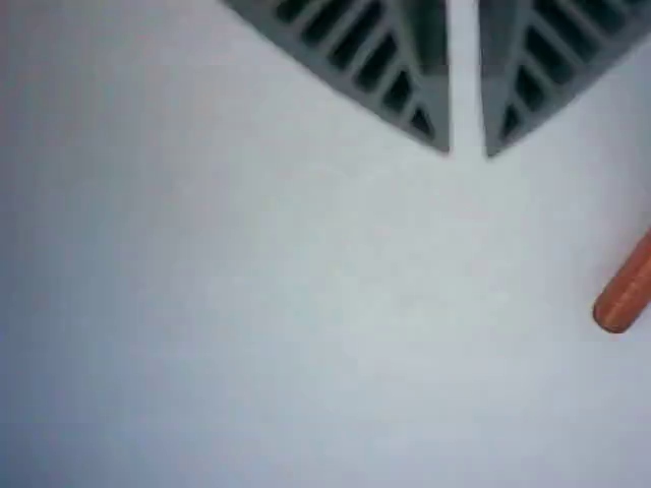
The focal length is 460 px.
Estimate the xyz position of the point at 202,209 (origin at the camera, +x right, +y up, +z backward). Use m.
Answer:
(-0.055, 0.015, -0.208)

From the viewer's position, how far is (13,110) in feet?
0.635

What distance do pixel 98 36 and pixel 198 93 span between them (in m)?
0.042

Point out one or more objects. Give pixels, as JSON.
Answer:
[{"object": "copper bolt", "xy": [623, 297]}]

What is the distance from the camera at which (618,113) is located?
0.167m

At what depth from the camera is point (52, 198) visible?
21.3 centimetres

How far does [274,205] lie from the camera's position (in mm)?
203

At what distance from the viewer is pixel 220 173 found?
0.198m

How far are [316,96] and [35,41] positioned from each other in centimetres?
11.2

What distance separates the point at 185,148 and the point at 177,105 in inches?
0.71

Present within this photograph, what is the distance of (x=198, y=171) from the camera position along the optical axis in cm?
19.9

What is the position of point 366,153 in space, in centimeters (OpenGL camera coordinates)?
(1.7, 3.7, -18.6)

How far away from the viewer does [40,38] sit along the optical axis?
0.582ft

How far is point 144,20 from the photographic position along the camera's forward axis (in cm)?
17.0

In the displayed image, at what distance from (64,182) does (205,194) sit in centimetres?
6.5
